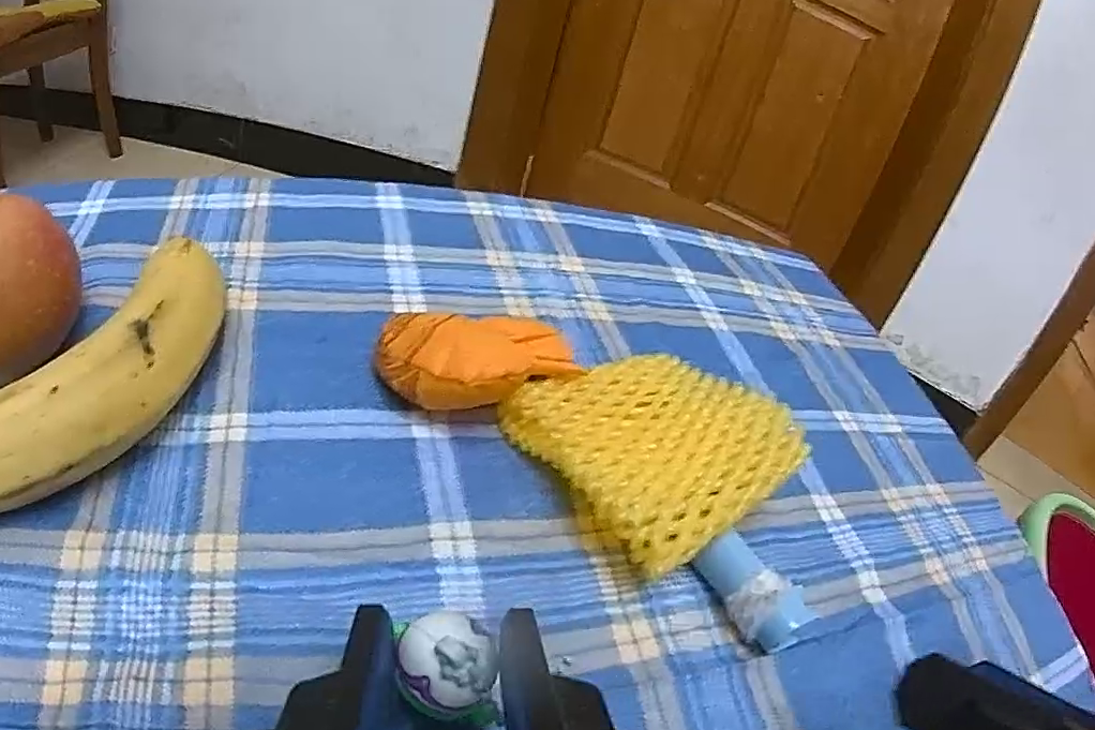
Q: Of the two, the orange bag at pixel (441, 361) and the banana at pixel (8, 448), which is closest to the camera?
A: The banana, I think.
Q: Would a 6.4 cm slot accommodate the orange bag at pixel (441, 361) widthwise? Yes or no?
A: yes
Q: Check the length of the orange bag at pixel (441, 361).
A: It's 6.6 cm long.
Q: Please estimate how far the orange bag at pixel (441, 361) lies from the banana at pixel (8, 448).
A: About 12.6 cm, straight-line.
